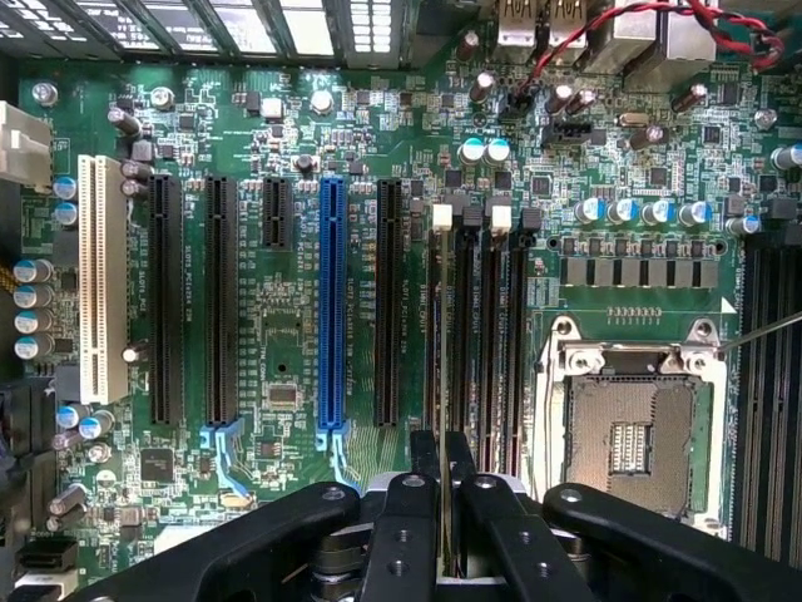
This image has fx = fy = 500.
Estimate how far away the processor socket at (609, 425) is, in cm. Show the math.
Actual size ≈ 8.1 cm
Opposite edges: (525, 423), (724, 428)
Apparent size = √((724 - 525)² + (428 - 423)²) = 199 px
Depth = focal length · actual size / apparent size = 500 · 8.1 / 199 = 20.4 cm
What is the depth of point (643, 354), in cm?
19.1
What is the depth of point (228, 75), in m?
0.18
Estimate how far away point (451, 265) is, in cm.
18.6
